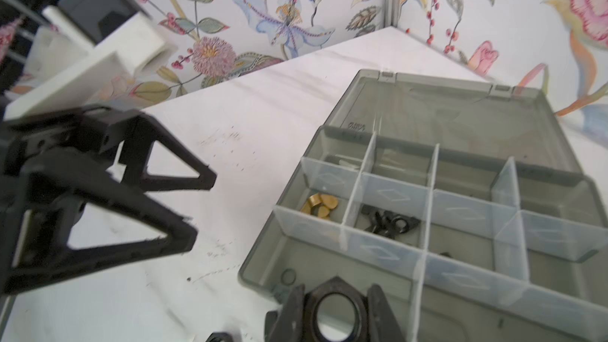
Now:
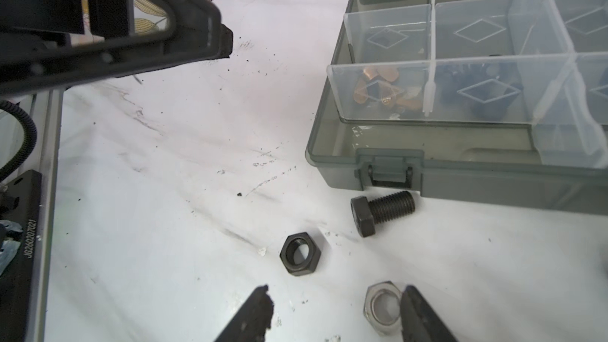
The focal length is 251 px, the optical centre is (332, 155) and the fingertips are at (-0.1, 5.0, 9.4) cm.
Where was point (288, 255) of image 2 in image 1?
out of view
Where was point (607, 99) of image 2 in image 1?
[454, 282]
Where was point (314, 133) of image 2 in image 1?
[250, 256]
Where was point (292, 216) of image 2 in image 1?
[223, 312]
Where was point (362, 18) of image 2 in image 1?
[315, 162]
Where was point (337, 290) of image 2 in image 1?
out of view
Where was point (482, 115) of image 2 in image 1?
[380, 264]
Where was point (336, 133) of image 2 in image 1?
[277, 245]
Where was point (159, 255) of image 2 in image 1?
[108, 320]
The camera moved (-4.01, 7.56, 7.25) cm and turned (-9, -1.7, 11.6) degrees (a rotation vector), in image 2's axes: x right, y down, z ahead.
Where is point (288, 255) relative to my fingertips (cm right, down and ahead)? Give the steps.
In image 1: out of view, so can't triangulate
Depth by eye ≈ 16.8 cm
Right of the camera ≈ -2.9 cm
Down from the camera ≈ 6.2 cm
Offset = (right, down, depth) − fingertips = (-2.9, 6.2, 16.8) − (-0.1, 5.0, 9.4) = (-2.8, 1.2, 7.4) cm
Would the fingertips close on that exact spot? no
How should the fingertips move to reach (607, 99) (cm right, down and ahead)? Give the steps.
In image 1: (454, 282)
Lens distortion: small
Without the rotation = (454, 282) rotated by (9, 1.7, -11.6) degrees = (475, 212)
Disparity in x = 475 − 607 = -132 px
Pixels from centre = 475 − 332 = 143 px
Depth = (focal length × move right − pixels from centre × move ahead) ÷ disparity = (251 × (-4.01) − 143 × 7.25) ÷ (-132) = (-1006.51 − 1036.75) ÷ (-132) = -2043.26 ÷ (-132) = 15.5 cm
Right of the camera ≈ 17.0 cm
Down from the camera ≈ -3.2 cm
Offset = (right, down, depth) − fingertips = (17.0, -3.2, 15.5) − (-0.1, 5.0, 9.4) = (17.1, -8.2, 6.1) cm
Would the fingertips close on that exact spot? no
